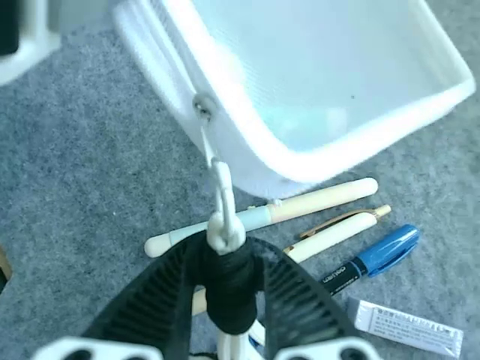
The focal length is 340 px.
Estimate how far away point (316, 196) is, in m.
0.202
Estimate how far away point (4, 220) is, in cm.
18.7
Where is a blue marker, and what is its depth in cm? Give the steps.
Position in the image: (382, 255)
Edges: (365, 249), (380, 273)
Apparent span = √((380 − 365)² + (273 − 249)²) = 28 px
Physical span ≈ 1.7 cm
Depth = focal length × physical span / apparent span = 340 × 1.7 / 28 = 20.6 cm
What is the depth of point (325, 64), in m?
0.223
